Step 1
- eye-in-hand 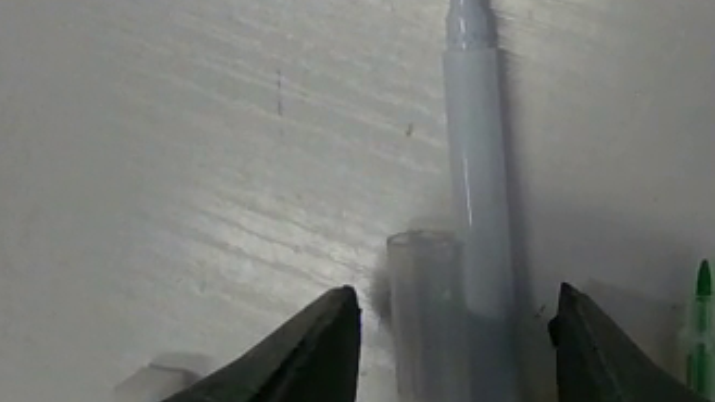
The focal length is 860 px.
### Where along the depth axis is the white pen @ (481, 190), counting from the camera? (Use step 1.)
15 cm

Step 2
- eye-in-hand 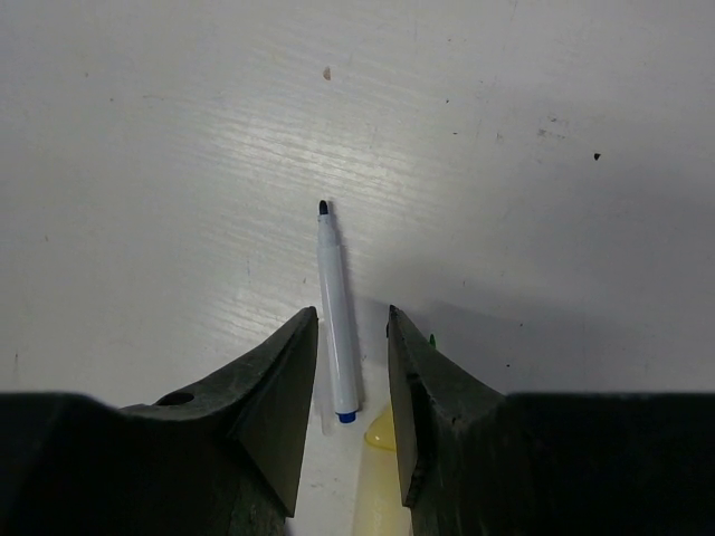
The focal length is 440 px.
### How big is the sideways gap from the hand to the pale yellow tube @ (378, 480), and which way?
1 cm to the right

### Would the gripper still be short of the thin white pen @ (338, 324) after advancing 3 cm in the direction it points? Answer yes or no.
no

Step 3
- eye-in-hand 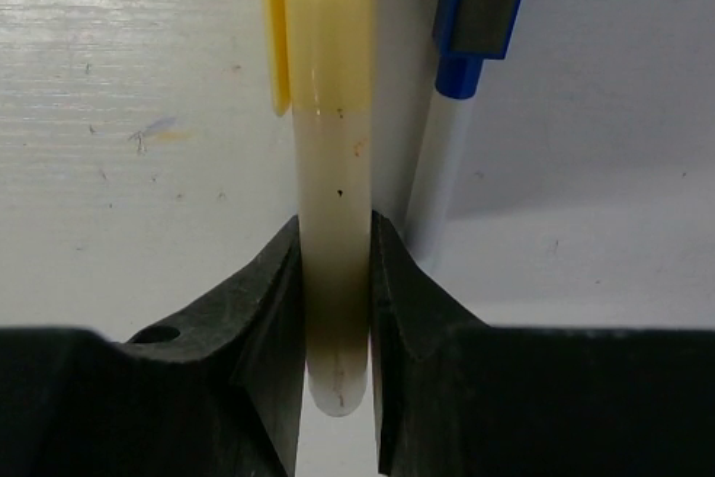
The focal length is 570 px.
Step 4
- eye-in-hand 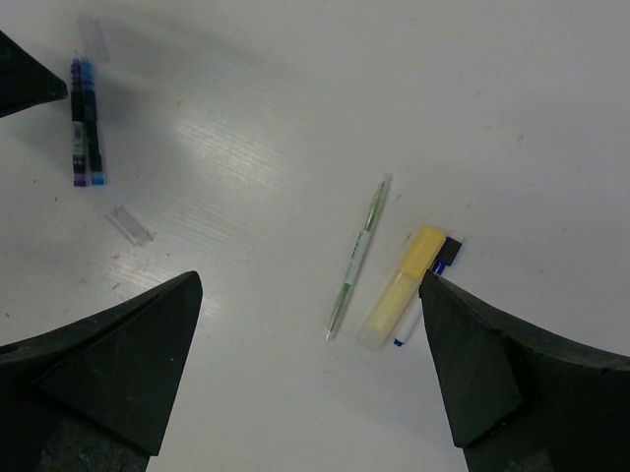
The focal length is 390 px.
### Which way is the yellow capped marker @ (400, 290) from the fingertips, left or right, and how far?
7 cm to the right

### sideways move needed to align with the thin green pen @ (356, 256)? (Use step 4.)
3 cm to the right

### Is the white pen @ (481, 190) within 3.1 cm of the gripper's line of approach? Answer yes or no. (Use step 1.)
yes

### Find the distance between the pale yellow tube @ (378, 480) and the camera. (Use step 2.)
18 cm

